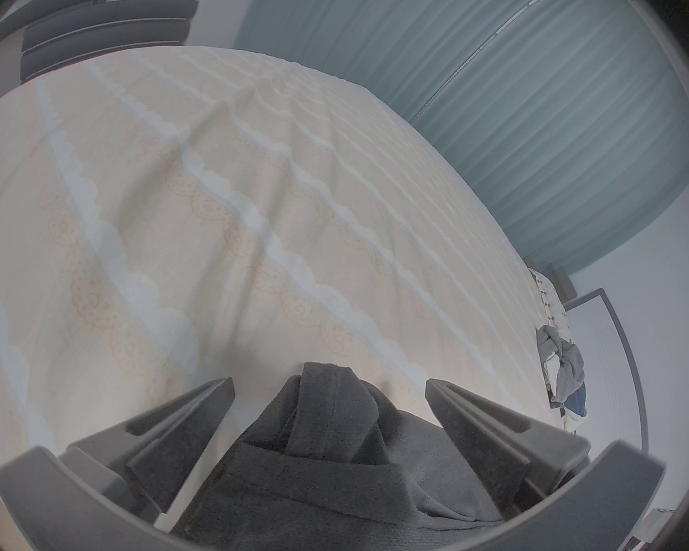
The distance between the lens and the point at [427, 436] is 3.9 in.
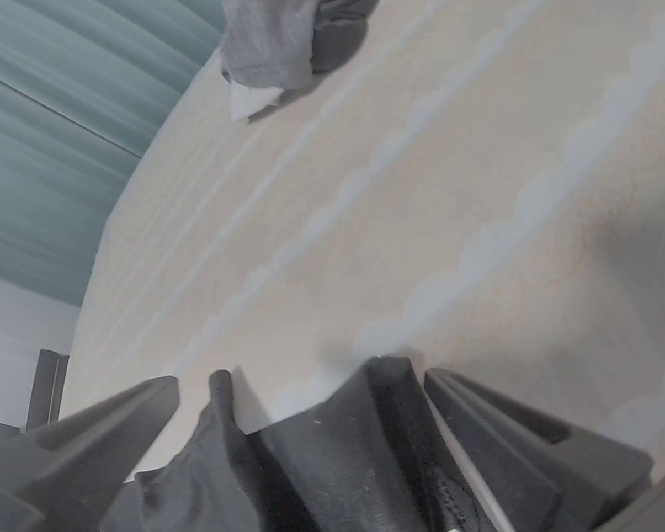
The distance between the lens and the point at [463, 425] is 3.0 in.
